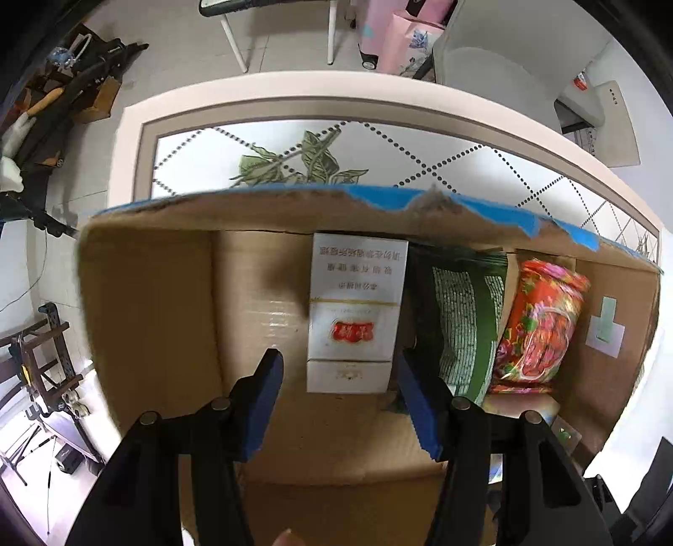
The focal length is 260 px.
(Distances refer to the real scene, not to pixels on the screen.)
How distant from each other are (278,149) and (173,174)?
8.4 cm

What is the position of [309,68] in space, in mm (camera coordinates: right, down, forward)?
(-114, -847, 735)

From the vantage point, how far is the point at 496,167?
0.530 feet

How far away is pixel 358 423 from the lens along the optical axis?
0.189 meters

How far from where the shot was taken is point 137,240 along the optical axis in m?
0.082

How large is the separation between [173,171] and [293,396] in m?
0.195

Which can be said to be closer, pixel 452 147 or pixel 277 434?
pixel 452 147

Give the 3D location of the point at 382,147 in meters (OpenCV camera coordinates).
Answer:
(0.030, -0.095, 0.157)

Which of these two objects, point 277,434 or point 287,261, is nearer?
point 287,261

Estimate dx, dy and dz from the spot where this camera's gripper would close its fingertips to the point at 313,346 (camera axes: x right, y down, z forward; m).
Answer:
(-0.015, 0.003, 0.027)

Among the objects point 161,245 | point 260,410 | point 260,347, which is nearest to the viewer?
point 260,410

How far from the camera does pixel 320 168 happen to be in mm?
159

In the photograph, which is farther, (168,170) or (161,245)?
(168,170)

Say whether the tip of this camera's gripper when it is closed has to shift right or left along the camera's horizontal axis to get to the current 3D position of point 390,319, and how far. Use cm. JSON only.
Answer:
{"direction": "right", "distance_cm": 3.2}

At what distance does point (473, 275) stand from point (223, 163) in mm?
185

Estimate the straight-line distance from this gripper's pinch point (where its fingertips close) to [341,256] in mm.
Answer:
54

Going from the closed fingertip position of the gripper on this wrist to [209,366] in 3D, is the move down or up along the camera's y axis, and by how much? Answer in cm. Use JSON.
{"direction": "down", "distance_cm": 2.1}

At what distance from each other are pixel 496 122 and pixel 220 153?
8.64 inches

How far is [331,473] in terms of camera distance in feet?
0.654

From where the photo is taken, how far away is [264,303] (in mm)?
165

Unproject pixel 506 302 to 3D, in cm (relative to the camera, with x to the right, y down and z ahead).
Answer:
(13.3, 1.3, 17.3)

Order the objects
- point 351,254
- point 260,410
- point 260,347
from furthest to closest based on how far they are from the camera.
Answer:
1. point 260,347
2. point 351,254
3. point 260,410

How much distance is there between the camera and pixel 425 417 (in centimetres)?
7.6

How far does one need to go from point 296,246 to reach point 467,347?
120 mm

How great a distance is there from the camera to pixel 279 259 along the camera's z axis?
16.0 centimetres

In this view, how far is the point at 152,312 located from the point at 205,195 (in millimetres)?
78

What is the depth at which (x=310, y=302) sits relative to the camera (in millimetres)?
152
